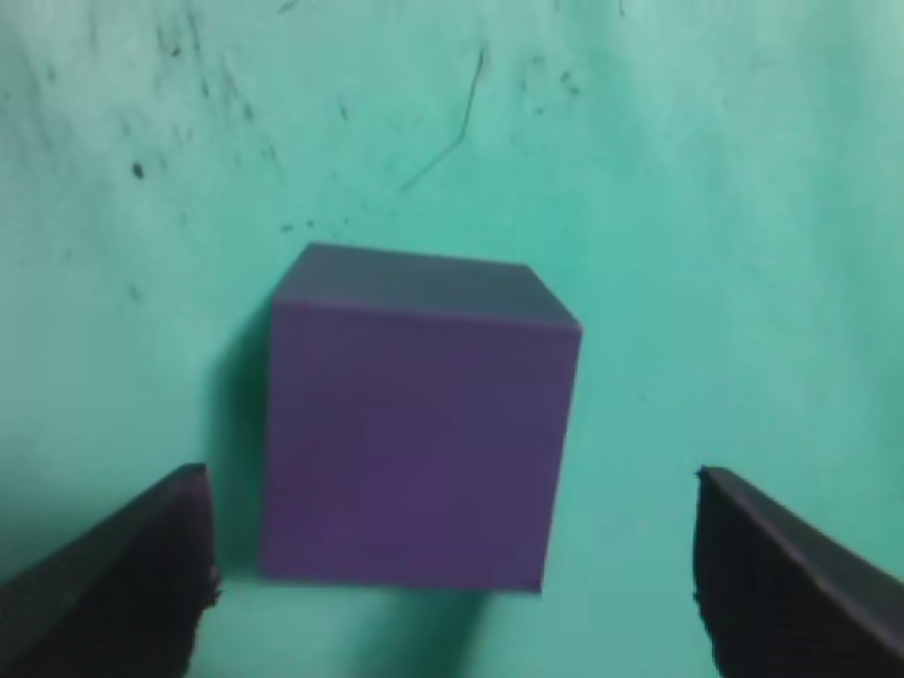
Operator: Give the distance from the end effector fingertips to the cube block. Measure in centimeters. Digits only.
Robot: 0.8
